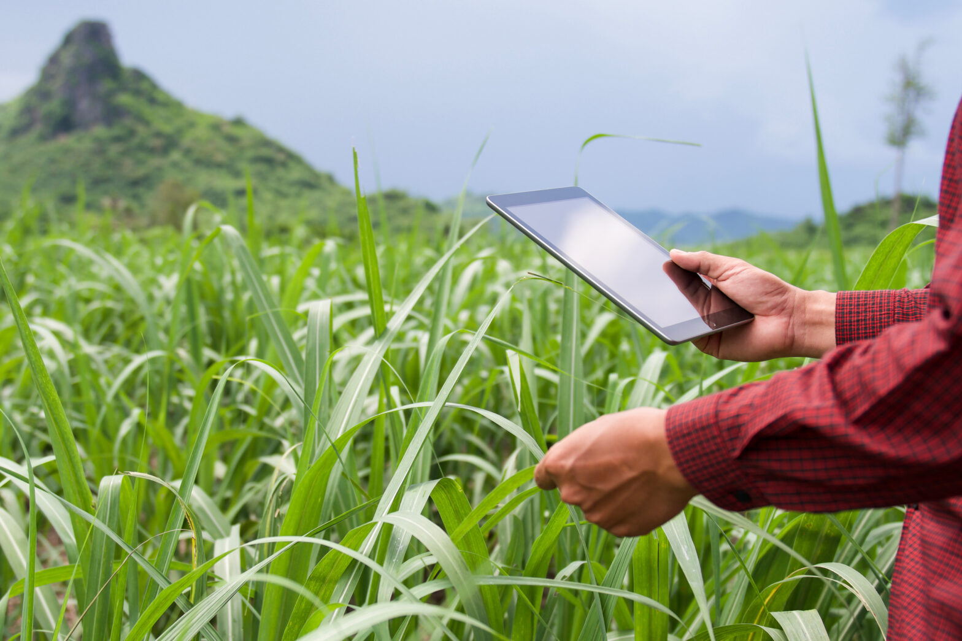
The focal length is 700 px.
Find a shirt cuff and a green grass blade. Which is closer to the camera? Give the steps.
Shirt cuff: pixel (709, 452), depth ~ 52.2 cm
Green grass blade: pixel (828, 196), depth ~ 99.9 cm
Compare the depths: 52.2 < 99.9
Closer to the camera: shirt cuff
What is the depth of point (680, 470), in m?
0.535
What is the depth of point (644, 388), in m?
1.005
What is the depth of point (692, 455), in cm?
52.7
